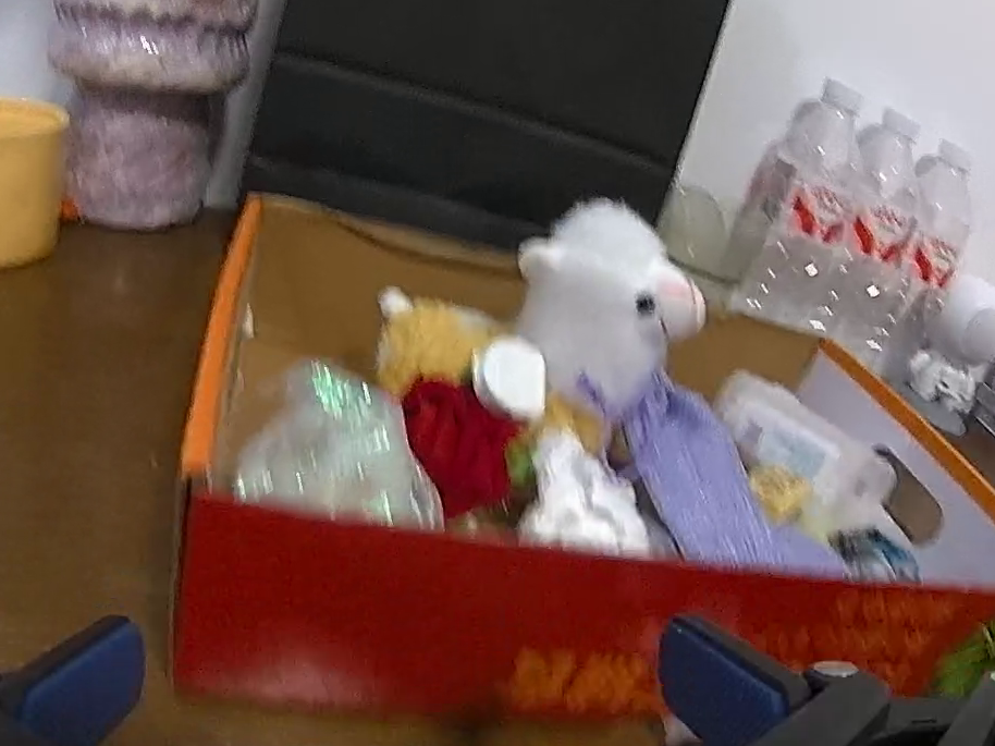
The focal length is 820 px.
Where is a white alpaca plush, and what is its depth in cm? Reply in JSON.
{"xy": [603, 309], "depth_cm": 27.7}
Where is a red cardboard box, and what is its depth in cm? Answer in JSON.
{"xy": [295, 609], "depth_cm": 18.7}
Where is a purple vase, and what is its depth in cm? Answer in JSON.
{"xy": [156, 10], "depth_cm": 40.8}
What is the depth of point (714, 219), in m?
0.582
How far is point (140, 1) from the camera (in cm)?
40.4
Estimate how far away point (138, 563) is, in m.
0.245
